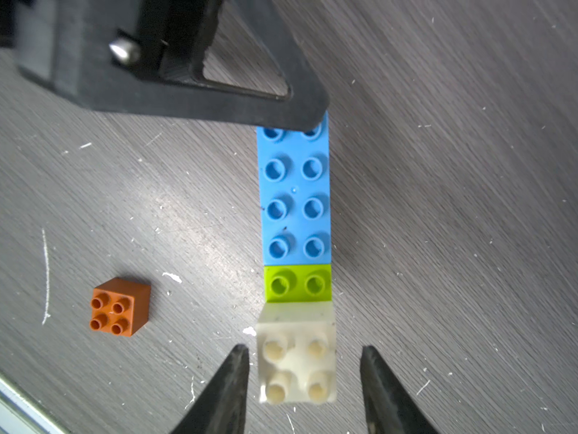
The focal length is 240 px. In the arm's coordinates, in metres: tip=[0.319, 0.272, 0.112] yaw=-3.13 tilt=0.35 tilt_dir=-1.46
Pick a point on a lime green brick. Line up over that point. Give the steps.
Lime green brick: pixel (294, 284)
Going straight down, the gripper lands at: (329, 358)
Error right in the image ≈ -0.016 m
Error up in the image ≈ 0.022 m
Image right, in the arm's axes = (cos(yaw), sin(yaw)) = (cos(-3.13), sin(-3.13)) = (-1.000, -0.012)
Image up, in the arm's axes = (-sin(yaw), cos(yaw)) = (0.012, -1.000)
Move = error right × image right + error up × image up = -0.016 × (-1.000, -0.012) + 0.022 × (0.012, -1.000) = (0.016, -0.022) m
Goal = tip + move = (0.319, 0.272) + (0.016, -0.022) = (0.335, 0.250) m
Distance to move = √(0.016² + (-0.022)²) = 0.027 m
Lined up before moving (within 0.02 m)? 0.027 ≥ 0.02, so no
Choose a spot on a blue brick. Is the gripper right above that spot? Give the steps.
Blue brick: pixel (292, 152)
Going straight down, the gripper lands at: (329, 358)
Error right in the image ≈ -0.016 m
Error up in the image ≈ 0.074 m
Image right, in the arm's axes = (cos(yaw), sin(yaw)) = (cos(-3.13), sin(-3.13)) = (-1.000, -0.012)
Image up, in the arm's axes = (-sin(yaw), cos(yaw)) = (0.012, -1.000)
Move = error right × image right + error up × image up = -0.016 × (-1.000, -0.012) + 0.074 × (0.012, -1.000) = (0.017, -0.074) m
Goal = tip + move = (0.319, 0.272) + (0.017, -0.074) = (0.336, 0.198) m
Distance to move = √(0.017² + (-0.074)²) = 0.076 m
Lined up (within 0.02 m)? 0.076 ≥ 0.02, so no
